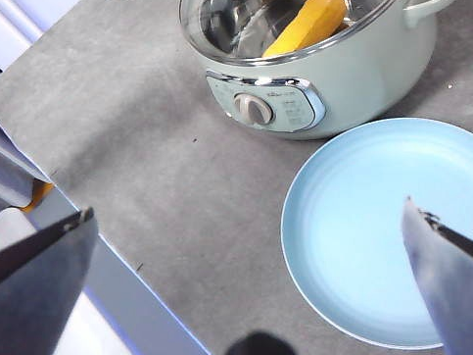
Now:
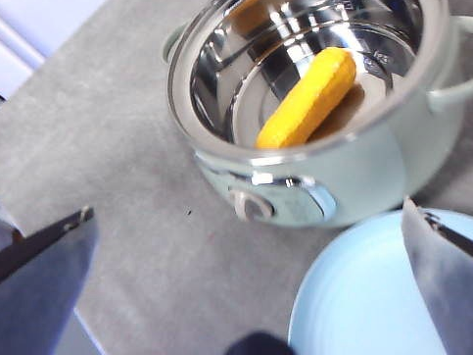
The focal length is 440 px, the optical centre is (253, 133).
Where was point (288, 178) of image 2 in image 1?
[286, 80]
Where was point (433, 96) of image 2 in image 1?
[408, 12]
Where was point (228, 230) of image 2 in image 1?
[230, 151]
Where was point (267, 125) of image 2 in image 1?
[268, 49]
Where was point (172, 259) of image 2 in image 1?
[179, 176]
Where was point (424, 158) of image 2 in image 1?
[400, 71]
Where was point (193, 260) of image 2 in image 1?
[198, 176]
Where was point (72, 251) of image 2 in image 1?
on the gripper
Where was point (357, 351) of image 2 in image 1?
[341, 232]
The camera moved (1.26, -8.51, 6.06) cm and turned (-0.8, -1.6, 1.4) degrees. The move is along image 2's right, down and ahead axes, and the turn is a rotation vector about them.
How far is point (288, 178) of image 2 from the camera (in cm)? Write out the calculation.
In image 1: (286, 80)
Lens distortion: small
Corrected for the turn = (286, 80) rotated by (0.8, 1.6, -1.4) degrees = (297, 73)
Parallax in y = 73 - 178 = -105 px
Pixels from centre = 73 - 133 = -60 px
Depth = (focal length × move down - pixels from centre × move ahead) / parallax = (440 × (-8.51) - (-60) × 6.06) / (-105) = (-3744.4 - (-363.6)) / (-105) = -3380.8 / (-105) = 32.2 cm
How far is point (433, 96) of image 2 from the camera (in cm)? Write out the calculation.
In image 1: (408, 12)
Lens distortion: small
Corrected for the turn = (408, 12) rotated by (0.8, 1.6, -1.4) degrees = (419, 0)
Parallax in y = 0 - 96 = -96 px
Pixels from centre = 0 - 133 = -133 px
Depth = (focal length × move down - pixels from centre × move ahead) / parallax = (440 × (-8.51) - (-133) × 6.06) / (-96) = (-3744.4 - (-805.98)) / (-96) = -2938.42 / (-96) = 30.6 cm
